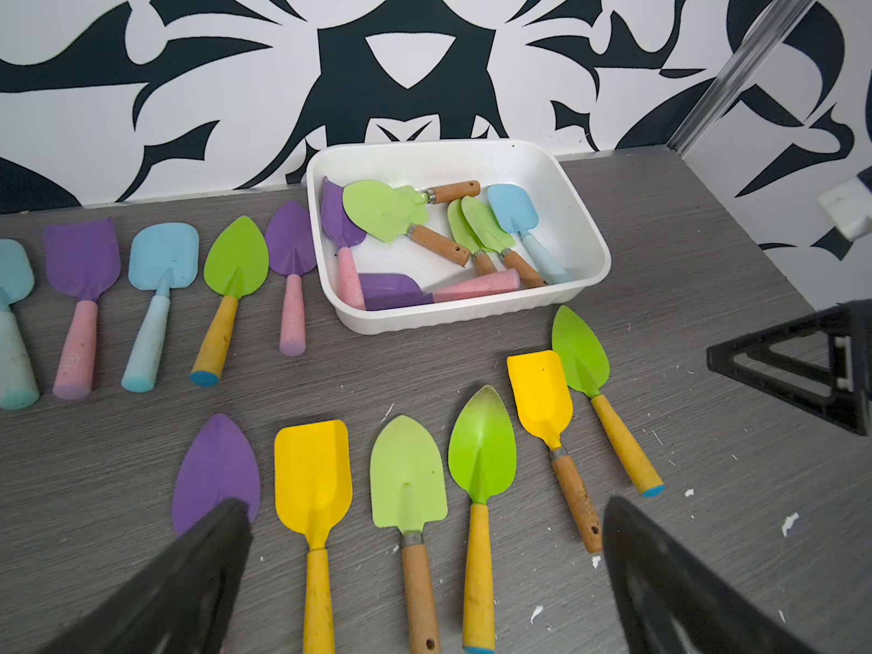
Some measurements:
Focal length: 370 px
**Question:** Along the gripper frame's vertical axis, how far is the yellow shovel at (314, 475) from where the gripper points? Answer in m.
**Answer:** down: 0.185 meters

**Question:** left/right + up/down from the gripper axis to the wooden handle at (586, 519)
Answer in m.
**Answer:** right: 0.158 meters, then down: 0.225 meters

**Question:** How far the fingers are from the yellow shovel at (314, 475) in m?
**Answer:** roughly 0.271 meters

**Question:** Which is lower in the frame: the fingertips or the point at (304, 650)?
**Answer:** the point at (304, 650)

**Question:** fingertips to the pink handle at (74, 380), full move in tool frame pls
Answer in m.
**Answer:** left: 0.312 meters, then down: 0.111 meters, then forward: 0.209 meters

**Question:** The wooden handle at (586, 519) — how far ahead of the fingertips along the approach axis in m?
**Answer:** roughly 0.161 meters

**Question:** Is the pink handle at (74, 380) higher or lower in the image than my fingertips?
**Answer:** higher

